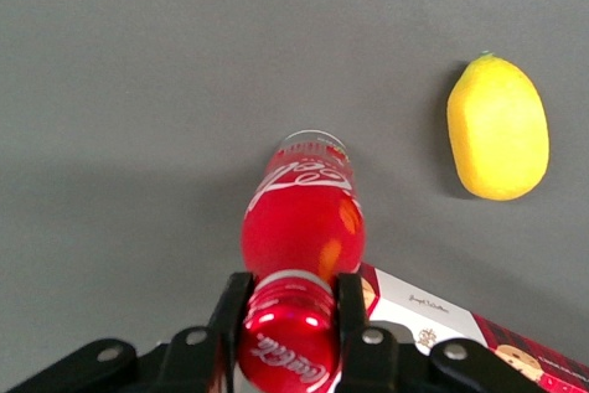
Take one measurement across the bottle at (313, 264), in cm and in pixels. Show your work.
Actual size ≈ 4.3 cm
Endpoints: (245, 262), (359, 266)
Size in pixels = √((359 - 245)² + (266 - 262)²) = 114 px
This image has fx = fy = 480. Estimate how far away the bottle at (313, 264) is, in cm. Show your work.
Distance = focal length × actual size / size in pixels = 480 × 4.3 / 114 = 18.1 cm
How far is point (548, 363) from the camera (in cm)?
30.2
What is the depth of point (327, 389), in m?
0.282
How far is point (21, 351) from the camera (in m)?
0.323
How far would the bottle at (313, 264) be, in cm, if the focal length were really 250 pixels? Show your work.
Distance = focal length × actual size / size in pixels = 250 × 4.3 / 114 = 9.4 cm
